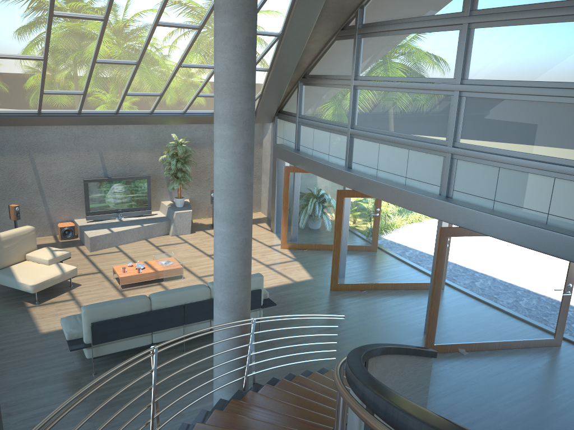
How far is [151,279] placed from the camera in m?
9.42

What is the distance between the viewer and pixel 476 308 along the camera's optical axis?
7.36m

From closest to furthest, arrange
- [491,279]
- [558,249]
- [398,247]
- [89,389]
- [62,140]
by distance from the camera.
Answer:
[558,249], [89,389], [491,279], [398,247], [62,140]

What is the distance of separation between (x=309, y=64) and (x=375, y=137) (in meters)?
2.92

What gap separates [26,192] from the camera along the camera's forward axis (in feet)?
37.5

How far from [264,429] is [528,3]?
5.70m

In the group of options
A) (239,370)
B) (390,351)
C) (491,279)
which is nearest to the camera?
(390,351)

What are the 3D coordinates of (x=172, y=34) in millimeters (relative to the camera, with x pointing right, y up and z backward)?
(-1921, 3035, -8371)

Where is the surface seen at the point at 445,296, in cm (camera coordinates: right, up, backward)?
(231, -118, -722)

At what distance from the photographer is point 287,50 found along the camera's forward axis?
9564 millimetres

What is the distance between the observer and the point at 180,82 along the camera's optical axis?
10.1 meters

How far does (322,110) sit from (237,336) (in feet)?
22.0

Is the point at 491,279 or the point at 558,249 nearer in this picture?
the point at 558,249

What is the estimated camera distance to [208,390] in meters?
6.35

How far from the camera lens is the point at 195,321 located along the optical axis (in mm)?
7176

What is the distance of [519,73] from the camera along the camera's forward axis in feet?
20.5

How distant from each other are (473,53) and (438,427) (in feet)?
21.0

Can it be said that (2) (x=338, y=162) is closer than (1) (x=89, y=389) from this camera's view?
No

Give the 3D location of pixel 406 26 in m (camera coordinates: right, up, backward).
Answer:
(1.86, 2.95, -7.74)

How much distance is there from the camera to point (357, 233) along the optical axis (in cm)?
927

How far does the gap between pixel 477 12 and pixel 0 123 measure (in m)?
9.01

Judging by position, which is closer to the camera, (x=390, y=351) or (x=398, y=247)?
(x=390, y=351)

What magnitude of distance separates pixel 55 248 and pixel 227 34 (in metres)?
6.83
